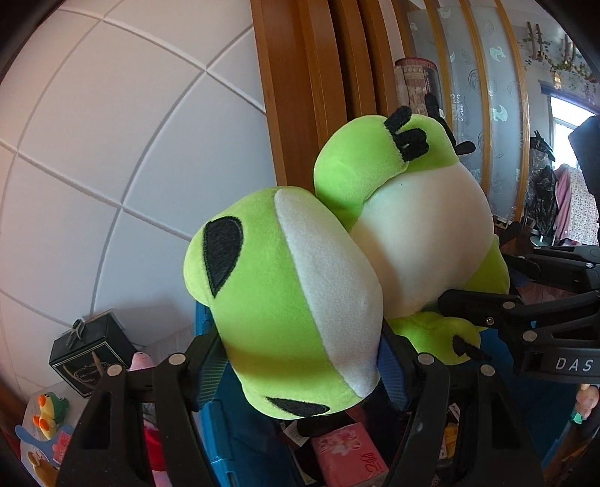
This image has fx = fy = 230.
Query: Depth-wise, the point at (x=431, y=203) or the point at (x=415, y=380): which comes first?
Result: The point at (x=415, y=380).
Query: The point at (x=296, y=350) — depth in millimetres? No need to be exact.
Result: About 95 mm.
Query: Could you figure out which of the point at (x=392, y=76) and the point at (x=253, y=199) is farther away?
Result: The point at (x=392, y=76).
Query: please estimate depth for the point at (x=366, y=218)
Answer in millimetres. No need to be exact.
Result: About 133 mm.
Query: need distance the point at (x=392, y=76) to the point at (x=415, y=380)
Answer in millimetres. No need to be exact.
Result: About 828 mm.
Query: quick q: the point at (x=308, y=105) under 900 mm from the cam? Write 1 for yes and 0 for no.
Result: 1
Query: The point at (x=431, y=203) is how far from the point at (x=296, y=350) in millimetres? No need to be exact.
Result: About 110 mm.
